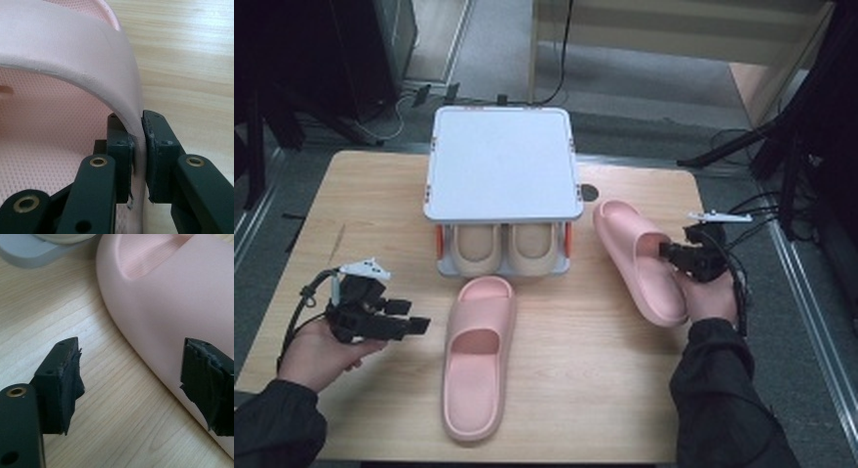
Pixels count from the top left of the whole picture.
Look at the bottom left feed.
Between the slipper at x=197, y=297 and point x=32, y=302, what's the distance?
~118 mm
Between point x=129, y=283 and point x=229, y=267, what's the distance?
~65 mm
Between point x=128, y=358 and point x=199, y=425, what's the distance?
~80 mm
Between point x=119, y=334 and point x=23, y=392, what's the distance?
~116 mm
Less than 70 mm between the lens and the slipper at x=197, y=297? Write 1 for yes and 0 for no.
0
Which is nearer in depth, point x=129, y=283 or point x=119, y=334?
The nearer one is point x=129, y=283.
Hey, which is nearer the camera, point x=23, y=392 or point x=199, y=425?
It looks like point x=23, y=392 is nearer.
